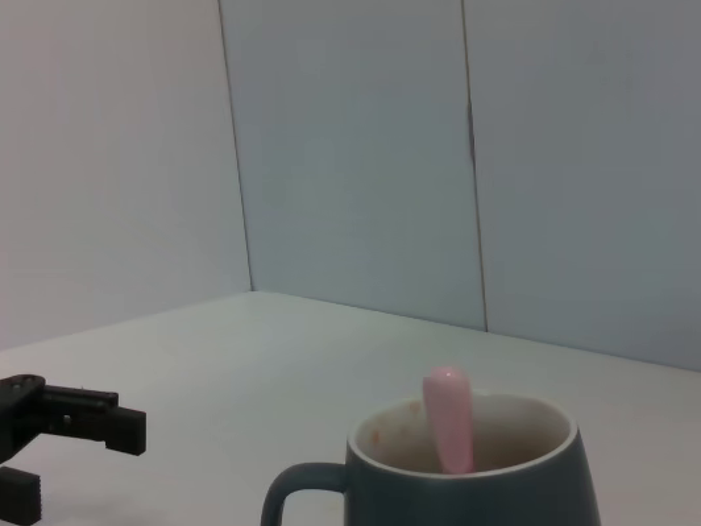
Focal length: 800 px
- Would the point at 121,484 be more than 10 in from the camera in this shot?
- Yes
- Measure the straight-line distance from the point at 452,90 to the point at 61,379.
- 17.2 in
- At what distance from the camera does the point at 452,90 appear?
- 27.4 in
- camera to the point at 133,191 distance pls
- 35.8 in
- Depth reading at the point at 385,95?
- 30.0 in
- What's the range from the camera to the point at 592,327?
- 25.2 in
